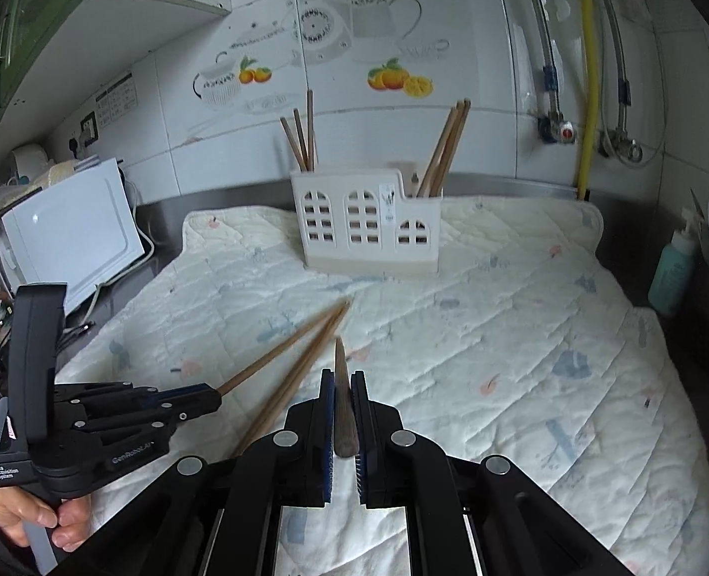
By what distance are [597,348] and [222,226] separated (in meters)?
0.624

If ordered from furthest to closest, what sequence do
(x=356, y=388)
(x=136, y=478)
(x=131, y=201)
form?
(x=131, y=201)
(x=136, y=478)
(x=356, y=388)

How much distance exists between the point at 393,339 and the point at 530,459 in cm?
17.5

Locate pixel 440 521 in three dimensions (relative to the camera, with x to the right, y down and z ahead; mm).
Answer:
(19, 48, 49)

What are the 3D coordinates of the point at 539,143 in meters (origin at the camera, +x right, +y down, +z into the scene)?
(0.298, -0.234, 0.389)

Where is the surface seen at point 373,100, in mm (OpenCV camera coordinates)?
(33, -295, 420)

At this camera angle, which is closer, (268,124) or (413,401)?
(413,401)

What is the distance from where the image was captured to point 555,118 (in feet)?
1.086

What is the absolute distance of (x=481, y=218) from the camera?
1.452ft

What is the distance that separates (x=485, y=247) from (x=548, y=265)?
0.106 m

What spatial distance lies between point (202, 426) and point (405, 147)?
1.522 feet

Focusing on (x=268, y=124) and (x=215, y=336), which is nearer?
(x=215, y=336)

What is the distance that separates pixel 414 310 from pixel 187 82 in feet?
1.932

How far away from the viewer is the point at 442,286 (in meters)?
0.378

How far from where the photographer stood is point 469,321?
31.4 centimetres

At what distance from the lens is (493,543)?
0.151ft

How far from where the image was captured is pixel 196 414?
0.183 metres

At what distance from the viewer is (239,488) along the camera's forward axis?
0.187ft

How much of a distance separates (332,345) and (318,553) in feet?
0.645

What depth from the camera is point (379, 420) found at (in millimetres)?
91

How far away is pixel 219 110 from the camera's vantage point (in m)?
0.466

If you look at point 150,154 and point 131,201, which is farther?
point 131,201

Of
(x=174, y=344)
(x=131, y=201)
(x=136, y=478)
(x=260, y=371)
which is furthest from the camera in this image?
(x=131, y=201)
